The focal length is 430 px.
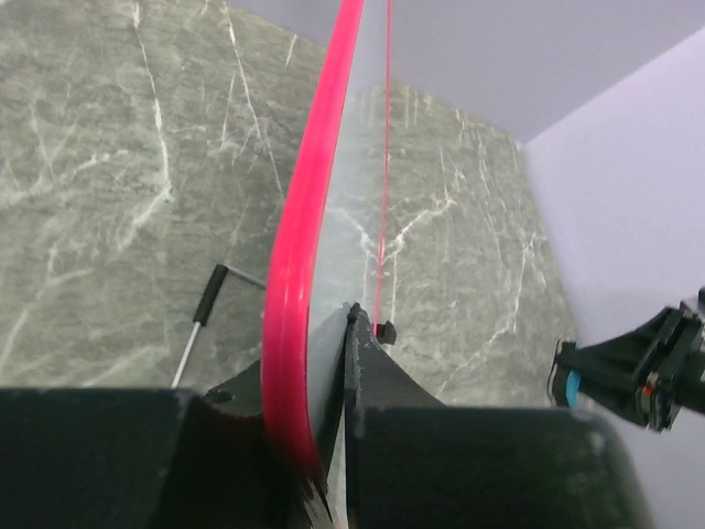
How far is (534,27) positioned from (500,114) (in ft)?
0.603

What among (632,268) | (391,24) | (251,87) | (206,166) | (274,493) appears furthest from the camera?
(632,268)

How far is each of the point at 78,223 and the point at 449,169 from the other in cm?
49.1

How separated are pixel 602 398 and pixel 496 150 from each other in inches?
18.49

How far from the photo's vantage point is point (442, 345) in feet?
1.606

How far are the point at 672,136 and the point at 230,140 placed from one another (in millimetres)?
662

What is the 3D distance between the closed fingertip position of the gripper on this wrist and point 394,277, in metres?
0.340

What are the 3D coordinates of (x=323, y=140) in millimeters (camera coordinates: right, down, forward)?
(-5, -23, 77)

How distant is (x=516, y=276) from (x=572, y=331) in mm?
146

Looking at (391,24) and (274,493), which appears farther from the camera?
(391,24)

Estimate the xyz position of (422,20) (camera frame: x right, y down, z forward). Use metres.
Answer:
(0.093, -0.320, 0.555)

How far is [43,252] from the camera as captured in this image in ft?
0.946

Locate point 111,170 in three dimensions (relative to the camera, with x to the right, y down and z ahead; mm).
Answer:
(-188, -76, 337)

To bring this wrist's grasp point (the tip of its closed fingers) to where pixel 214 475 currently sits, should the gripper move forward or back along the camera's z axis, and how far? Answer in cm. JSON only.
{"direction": "back", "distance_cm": 11.3}

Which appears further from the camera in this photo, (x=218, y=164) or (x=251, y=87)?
(x=251, y=87)

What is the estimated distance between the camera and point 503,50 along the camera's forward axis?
0.623m

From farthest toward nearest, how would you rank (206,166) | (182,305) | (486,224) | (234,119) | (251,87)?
(486,224)
(251,87)
(234,119)
(206,166)
(182,305)

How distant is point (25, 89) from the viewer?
0.320 meters

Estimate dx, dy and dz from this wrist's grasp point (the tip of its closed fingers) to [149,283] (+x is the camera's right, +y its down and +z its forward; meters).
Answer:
(-0.146, -0.005, 0.173)

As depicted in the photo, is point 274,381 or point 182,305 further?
point 182,305

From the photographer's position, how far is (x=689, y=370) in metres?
0.379

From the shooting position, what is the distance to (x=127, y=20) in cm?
39.6

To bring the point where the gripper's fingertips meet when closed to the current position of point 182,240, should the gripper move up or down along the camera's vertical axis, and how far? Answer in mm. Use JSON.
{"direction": "up", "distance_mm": 39}

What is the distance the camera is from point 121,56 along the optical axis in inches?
14.90

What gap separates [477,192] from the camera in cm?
66.4

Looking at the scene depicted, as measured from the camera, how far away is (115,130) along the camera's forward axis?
35.0cm
